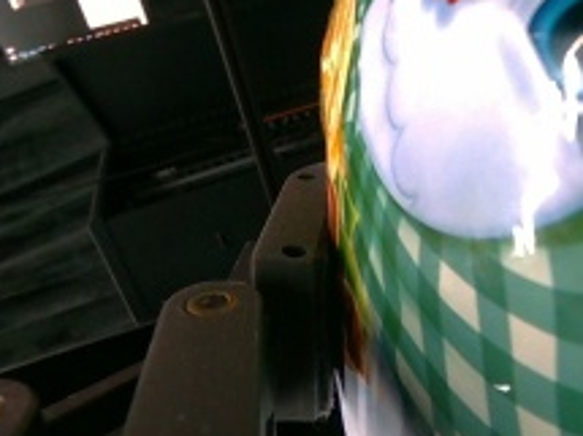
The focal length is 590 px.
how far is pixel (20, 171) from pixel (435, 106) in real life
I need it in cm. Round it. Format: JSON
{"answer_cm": 235}
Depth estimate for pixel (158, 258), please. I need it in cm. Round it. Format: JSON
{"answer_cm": 161}
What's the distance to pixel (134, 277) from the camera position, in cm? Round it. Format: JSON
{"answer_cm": 163}
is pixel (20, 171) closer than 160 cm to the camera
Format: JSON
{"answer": false}
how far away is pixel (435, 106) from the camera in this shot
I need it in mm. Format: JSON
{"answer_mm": 67}
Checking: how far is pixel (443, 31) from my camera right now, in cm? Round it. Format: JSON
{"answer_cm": 7}
